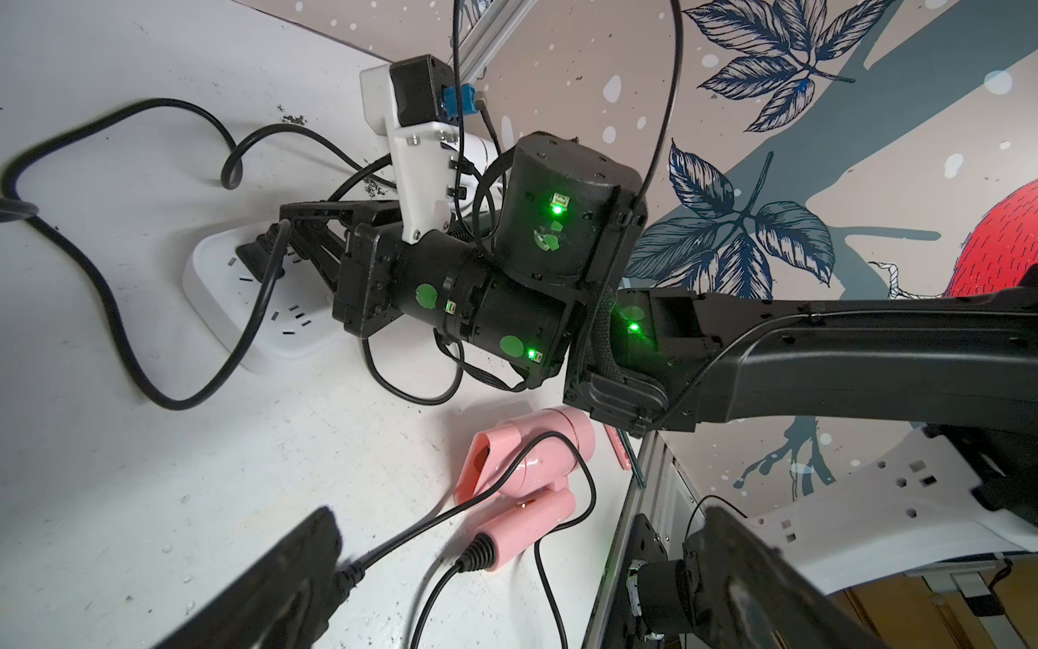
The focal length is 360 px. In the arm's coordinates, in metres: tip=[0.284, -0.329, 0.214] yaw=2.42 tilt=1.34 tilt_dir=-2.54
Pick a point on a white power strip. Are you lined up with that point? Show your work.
White power strip: at (297, 334)
Where the gripper would land if lowered straight down: (252, 610)
Error right in the picture ≈ -0.046 m, ignoring height (the point only appears right of the landing spot because of the viewpoint)
Error up in the picture ≈ 0.135 m
Picture right, in the arm's axes = (cos(yaw), sin(yaw)) = (cos(2.42), sin(2.42)) = (-0.751, 0.661)
Picture up, in the arm's axes = (-sin(yaw), cos(yaw)) = (-0.661, -0.751)
Move = error right × picture right + error up × picture up = -0.046 × (-0.751, 0.661) + 0.135 × (-0.661, -0.751) = (-0.055, -0.132) m
Goal = tip + move = (0.284, -0.329) + (-0.055, -0.132) = (0.229, -0.461) m
Distance to move = √((-0.055)² + (-0.132)²) = 0.143 m
Lined up (within 0.02 m)? 0.143 ≥ 0.02, so no
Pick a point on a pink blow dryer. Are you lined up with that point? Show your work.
Pink blow dryer: at (538, 483)
Where the gripper would land if lowered straight down: (252, 610)
Error right in the picture ≈ 0.185 m
Error up in the picture ≈ 0.100 m
Picture right, in the arm's axes = (cos(yaw), sin(yaw)) = (cos(2.42), sin(2.42)) = (-0.751, 0.661)
Picture up, in the arm's axes = (-sin(yaw), cos(yaw)) = (-0.661, -0.751)
Move = error right × picture right + error up × picture up = 0.185 × (-0.751, 0.661) + 0.100 × (-0.661, -0.751) = (-0.205, 0.047) m
Goal = tip + move = (0.284, -0.329) + (-0.205, 0.047) = (0.079, -0.282) m
Distance to move = √((-0.205)² + 0.047²) = 0.210 m
Lined up (within 0.02 m)? 0.210 ≥ 0.02, so no
